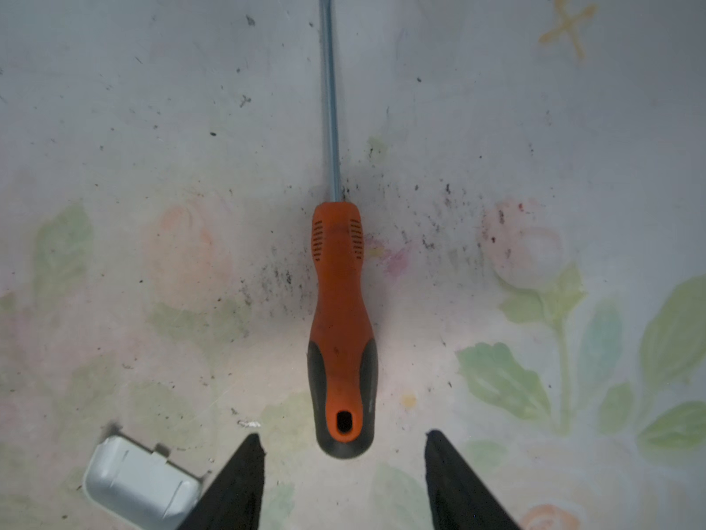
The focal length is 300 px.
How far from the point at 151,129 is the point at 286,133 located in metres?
0.064

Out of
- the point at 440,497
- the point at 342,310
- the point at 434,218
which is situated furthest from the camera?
the point at 434,218

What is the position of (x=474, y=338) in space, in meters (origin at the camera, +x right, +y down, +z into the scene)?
(0.059, 0.034, 0.147)

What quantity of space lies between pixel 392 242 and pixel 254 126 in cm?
8.2

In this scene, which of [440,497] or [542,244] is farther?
[542,244]

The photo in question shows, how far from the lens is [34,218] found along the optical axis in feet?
0.463

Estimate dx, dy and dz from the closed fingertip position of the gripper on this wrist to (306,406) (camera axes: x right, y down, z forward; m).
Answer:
(-0.019, 0.013, 0.056)

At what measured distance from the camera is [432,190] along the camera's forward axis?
0.142 metres

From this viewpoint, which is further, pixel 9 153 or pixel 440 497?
pixel 9 153

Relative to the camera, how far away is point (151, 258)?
14.3 cm

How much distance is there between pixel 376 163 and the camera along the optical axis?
141mm

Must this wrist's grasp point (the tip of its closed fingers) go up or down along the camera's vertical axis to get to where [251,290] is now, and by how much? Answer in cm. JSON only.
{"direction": "up", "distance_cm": 4.2}

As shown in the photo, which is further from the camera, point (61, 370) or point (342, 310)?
point (61, 370)

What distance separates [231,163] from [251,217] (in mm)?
25

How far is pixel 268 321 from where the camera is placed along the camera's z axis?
0.145 metres

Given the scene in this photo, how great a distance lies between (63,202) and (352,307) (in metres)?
0.149

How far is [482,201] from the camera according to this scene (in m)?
0.143

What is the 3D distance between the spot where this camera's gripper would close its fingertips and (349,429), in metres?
0.029

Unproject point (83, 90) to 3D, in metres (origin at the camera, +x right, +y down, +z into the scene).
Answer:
(-0.126, -0.076, 0.138)

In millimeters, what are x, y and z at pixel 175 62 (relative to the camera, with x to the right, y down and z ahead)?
(-82, -87, 138)

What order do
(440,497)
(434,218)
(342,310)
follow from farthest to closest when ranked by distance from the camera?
(434,218), (342,310), (440,497)

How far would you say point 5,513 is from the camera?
0.493 feet

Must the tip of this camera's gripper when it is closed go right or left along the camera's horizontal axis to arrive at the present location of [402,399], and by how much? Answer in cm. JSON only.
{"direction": "right", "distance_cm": 3.0}

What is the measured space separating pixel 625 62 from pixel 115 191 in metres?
0.239

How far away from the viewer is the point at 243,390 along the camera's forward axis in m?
0.147

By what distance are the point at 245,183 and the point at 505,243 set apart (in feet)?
0.411

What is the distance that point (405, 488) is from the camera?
0.497 ft
